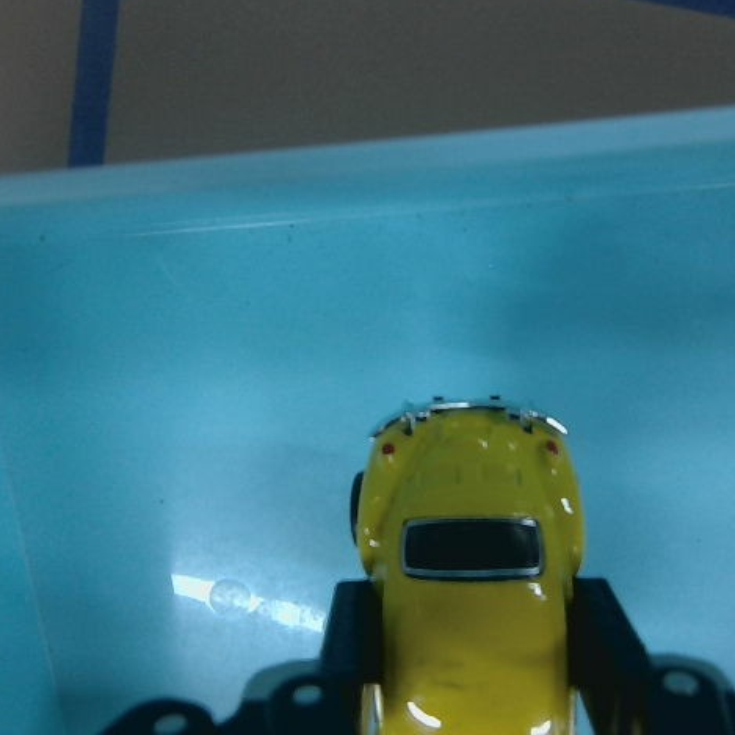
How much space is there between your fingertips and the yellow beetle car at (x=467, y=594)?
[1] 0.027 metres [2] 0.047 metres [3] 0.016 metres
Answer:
1
